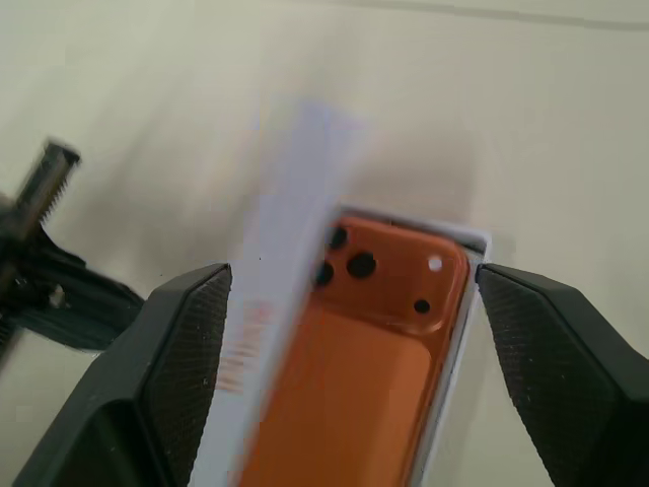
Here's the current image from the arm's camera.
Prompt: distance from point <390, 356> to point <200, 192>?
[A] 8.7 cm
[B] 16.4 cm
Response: B

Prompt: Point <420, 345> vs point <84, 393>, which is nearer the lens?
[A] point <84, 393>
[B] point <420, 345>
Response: A

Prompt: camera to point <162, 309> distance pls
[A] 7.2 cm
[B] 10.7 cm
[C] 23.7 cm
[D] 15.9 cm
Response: A

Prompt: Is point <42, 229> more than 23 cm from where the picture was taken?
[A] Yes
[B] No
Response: B

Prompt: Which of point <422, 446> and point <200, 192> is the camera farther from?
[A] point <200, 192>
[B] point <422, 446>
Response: A

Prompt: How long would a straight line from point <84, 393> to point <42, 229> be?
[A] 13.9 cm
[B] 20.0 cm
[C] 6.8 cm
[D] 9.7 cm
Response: A

